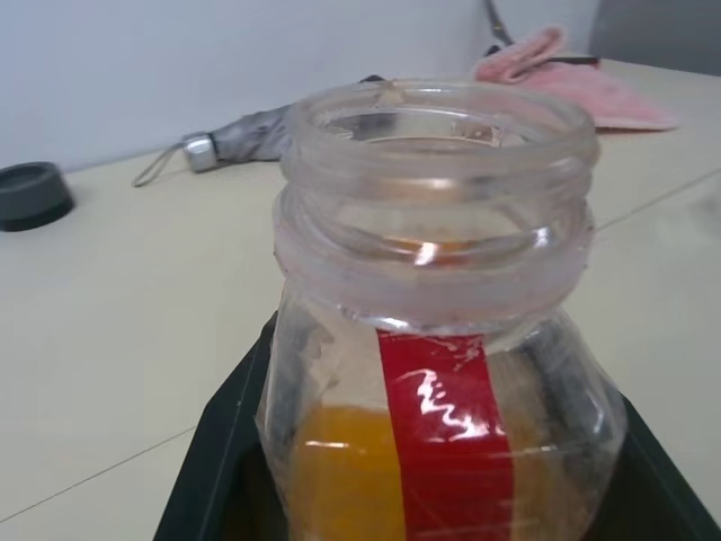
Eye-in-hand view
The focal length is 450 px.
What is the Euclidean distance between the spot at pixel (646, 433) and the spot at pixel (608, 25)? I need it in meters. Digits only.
0.935

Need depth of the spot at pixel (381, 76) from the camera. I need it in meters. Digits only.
0.615

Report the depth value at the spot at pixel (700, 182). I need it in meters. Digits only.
0.362

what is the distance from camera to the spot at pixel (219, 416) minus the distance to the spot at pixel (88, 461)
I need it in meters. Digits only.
-0.130

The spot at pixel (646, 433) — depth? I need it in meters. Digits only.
0.068

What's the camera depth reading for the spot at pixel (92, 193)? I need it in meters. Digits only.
0.431

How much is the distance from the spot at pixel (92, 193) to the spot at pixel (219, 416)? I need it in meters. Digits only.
0.446

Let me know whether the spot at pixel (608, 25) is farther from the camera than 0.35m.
yep

